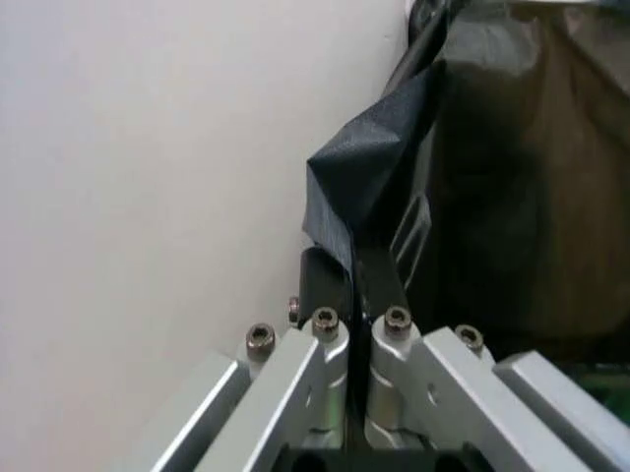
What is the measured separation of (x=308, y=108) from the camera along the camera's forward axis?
0.33 metres

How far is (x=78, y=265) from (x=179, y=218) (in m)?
0.09

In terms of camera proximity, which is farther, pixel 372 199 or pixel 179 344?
pixel 179 344

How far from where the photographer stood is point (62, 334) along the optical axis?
29.4 centimetres

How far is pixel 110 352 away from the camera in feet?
1.03

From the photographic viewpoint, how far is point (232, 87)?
297mm

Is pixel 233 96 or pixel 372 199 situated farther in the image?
pixel 233 96

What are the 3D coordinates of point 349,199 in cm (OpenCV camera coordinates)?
(1.4, -1.2, 12.7)

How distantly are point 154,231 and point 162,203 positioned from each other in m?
0.02

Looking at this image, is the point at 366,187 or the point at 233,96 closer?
the point at 366,187

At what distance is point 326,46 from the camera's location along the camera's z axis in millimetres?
319

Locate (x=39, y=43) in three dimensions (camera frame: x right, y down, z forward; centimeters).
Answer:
(-21.1, -11.4, 24.2)

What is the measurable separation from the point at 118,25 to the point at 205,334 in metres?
0.23

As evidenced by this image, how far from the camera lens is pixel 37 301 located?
281 millimetres

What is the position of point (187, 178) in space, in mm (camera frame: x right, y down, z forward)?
(-120, -44, 301)

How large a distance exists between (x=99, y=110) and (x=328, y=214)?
246mm

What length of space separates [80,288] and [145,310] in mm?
57

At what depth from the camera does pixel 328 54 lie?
1.054ft

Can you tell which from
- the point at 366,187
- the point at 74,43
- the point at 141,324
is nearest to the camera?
the point at 366,187

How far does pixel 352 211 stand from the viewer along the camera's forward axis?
12.7cm

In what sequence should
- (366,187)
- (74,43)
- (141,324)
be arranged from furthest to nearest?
1. (141,324)
2. (74,43)
3. (366,187)

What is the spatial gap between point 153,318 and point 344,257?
27.5cm

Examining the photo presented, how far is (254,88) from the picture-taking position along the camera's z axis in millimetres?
304
